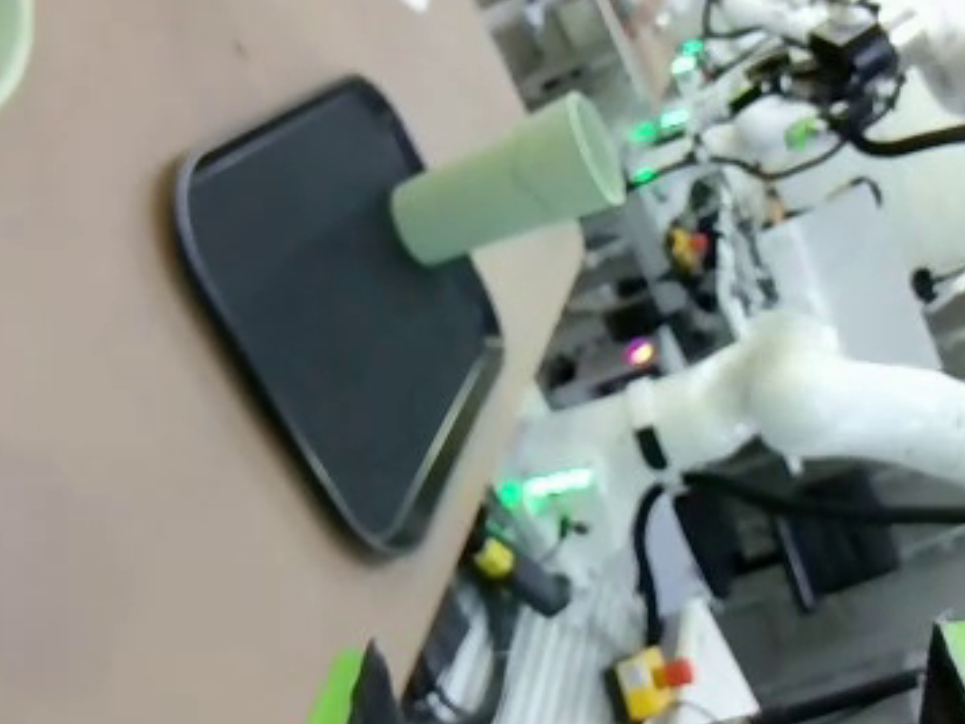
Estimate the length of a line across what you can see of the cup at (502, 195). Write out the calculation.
Actual span: about 17.3 cm
Edge pixels: (404, 244), (611, 141)
Span in the image = sqrt((611 - 404)^2 + (244 - 141)^2) = 231 px
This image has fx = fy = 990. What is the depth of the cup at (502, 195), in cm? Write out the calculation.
Depth = focal length * actual span / span in the image = 990 * 17.3 / 231 = 74.1 cm
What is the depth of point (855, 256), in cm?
261.2
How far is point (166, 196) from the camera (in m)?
0.488
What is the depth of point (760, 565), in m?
3.625
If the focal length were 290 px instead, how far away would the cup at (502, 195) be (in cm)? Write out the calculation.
Depth = focal length * actual span / span in the image = 290 * 17.3 / 231 = 21.7 cm
